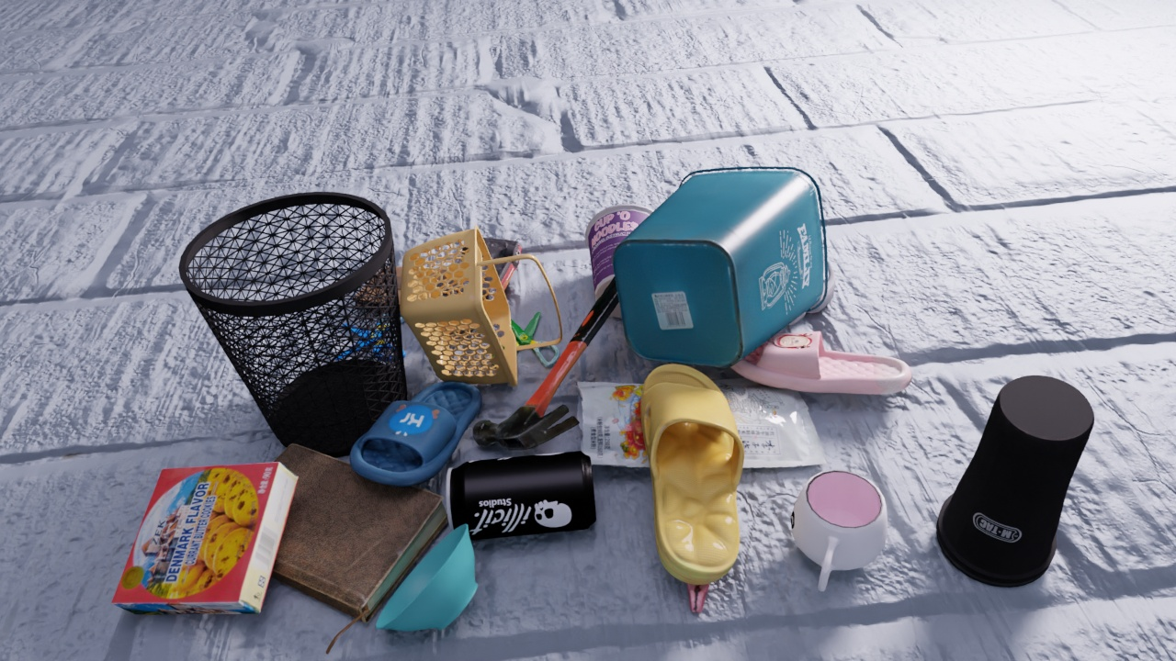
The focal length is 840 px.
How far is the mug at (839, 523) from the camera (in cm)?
80.7
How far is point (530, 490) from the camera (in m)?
0.824
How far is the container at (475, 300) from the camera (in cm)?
101.1
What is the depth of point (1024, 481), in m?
0.711
